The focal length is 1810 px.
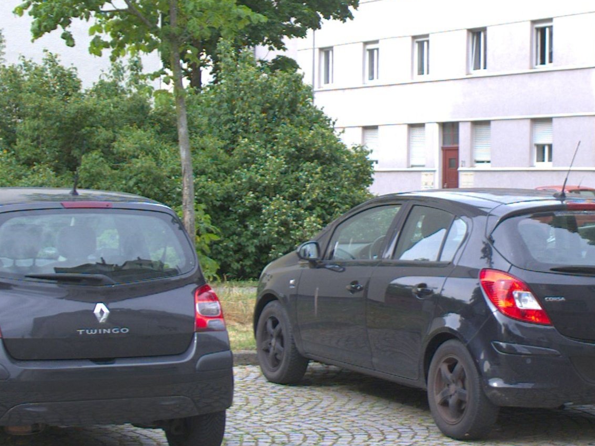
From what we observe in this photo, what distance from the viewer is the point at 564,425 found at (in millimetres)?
11730

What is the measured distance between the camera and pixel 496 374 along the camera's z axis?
10.6m

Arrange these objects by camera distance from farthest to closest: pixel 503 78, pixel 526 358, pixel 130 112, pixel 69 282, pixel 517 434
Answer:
pixel 503 78 → pixel 130 112 → pixel 517 434 → pixel 526 358 → pixel 69 282

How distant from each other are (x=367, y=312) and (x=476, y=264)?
1.11m

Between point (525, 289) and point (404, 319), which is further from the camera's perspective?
point (404, 319)

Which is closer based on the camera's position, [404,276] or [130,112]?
[404,276]

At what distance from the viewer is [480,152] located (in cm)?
5910

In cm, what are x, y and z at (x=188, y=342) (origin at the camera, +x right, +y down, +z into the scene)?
(-57, 62, 947)

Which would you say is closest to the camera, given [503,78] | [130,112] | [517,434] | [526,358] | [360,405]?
[526,358]

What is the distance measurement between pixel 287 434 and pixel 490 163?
48316 mm

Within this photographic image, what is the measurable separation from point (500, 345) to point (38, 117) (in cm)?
1434

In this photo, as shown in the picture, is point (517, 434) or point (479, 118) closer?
point (517, 434)

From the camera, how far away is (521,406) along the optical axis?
10536mm

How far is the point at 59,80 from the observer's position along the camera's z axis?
959 inches

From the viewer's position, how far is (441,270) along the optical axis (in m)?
11.4

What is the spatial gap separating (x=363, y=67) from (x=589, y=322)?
5607 centimetres

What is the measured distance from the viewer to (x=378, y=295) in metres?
11.9

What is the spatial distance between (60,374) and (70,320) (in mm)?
277

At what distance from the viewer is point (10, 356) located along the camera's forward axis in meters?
9.04

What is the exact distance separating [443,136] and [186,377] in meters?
52.3

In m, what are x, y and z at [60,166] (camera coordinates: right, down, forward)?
(-2.91, -0.68, 22.08)

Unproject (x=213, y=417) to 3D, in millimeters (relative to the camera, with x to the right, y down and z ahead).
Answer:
(-440, 1018, 9516)

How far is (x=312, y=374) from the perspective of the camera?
12887 mm
